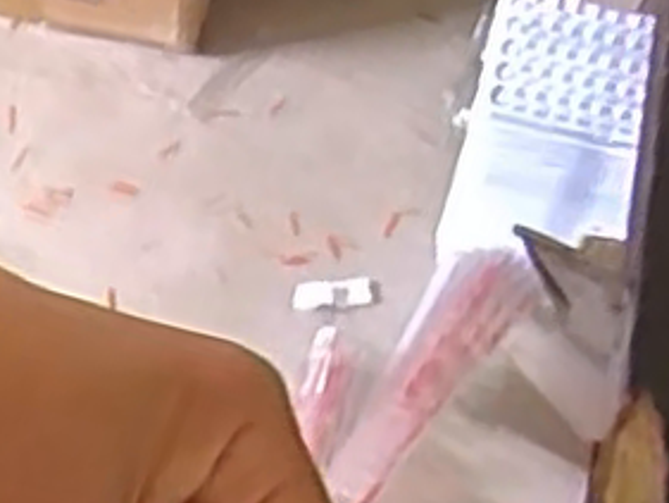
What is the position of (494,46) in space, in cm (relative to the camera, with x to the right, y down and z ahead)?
(8.9, -11.4, 84.3)

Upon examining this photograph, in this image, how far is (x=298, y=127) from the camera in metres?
1.184

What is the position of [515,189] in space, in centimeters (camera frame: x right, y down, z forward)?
(10.2, -3.5, 84.5)

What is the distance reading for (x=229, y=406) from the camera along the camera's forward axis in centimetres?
27.4

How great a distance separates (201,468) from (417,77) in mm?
944

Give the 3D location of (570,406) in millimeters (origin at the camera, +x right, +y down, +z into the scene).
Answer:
(119, 79, 758)

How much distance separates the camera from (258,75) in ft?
3.962

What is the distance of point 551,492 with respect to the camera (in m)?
0.682

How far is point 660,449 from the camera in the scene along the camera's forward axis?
0.271 meters

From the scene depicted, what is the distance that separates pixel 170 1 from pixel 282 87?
119 millimetres

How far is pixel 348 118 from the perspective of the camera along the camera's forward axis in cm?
118.5

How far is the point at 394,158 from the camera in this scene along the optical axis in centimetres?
116.8

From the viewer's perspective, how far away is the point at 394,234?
1120 mm

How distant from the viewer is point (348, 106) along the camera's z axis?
1191 millimetres

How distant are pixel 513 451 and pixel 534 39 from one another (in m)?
0.260

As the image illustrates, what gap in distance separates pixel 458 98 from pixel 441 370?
0.508m
